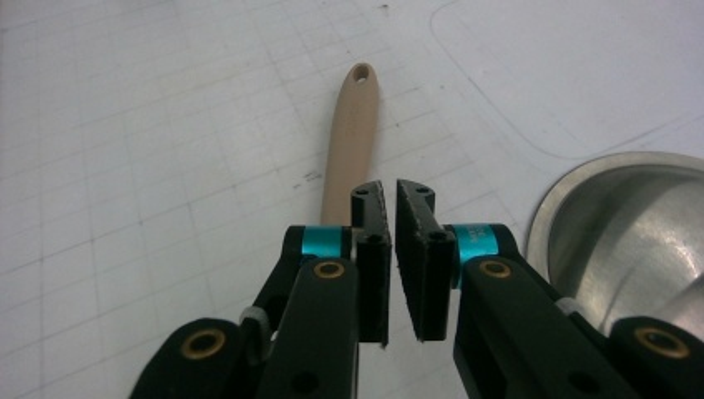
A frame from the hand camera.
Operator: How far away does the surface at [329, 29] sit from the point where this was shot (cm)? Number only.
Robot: 24.1
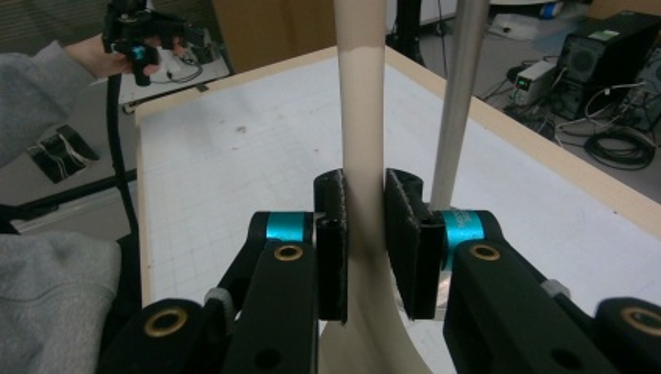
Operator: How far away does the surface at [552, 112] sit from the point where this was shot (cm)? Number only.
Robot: 159.3
